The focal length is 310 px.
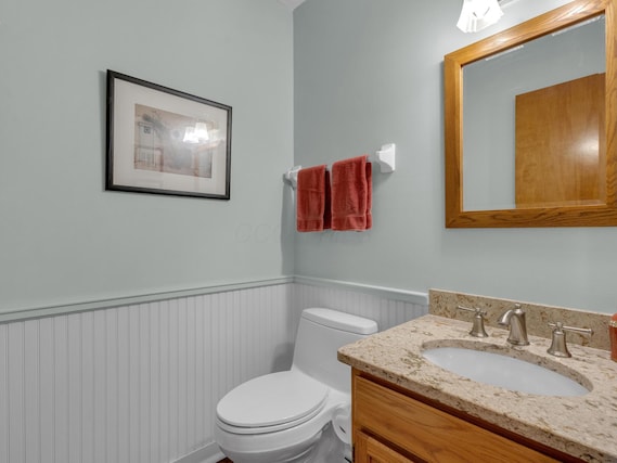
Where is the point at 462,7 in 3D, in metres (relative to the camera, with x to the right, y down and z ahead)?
(0.59, -0.86, 1.21)

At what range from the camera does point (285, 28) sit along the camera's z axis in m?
1.96

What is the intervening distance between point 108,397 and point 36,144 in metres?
1.04

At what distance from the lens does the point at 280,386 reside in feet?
4.62

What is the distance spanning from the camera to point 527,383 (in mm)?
900

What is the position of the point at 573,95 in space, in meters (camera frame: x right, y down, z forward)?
(0.83, -0.43, 1.00)

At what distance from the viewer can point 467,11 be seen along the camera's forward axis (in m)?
1.13

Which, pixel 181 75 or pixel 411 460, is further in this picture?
pixel 181 75

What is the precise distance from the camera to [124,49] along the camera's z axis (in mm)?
1331

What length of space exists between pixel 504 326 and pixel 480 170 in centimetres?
57

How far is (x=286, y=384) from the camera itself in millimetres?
1433

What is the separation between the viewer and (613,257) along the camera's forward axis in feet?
3.08

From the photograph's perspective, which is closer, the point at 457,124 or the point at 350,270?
the point at 457,124

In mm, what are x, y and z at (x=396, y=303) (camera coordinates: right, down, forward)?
(404, 330, 1449)

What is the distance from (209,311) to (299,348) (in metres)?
0.50

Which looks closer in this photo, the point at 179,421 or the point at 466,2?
the point at 466,2

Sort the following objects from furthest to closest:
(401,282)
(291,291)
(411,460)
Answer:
(291,291) → (401,282) → (411,460)

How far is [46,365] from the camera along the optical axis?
3.79ft

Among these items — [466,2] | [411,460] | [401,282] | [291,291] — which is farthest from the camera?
[291,291]

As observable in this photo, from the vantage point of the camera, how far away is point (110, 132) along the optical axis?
128 cm

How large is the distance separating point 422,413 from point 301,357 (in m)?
0.94

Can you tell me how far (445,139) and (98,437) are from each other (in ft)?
6.12

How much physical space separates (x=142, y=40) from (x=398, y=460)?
182 cm
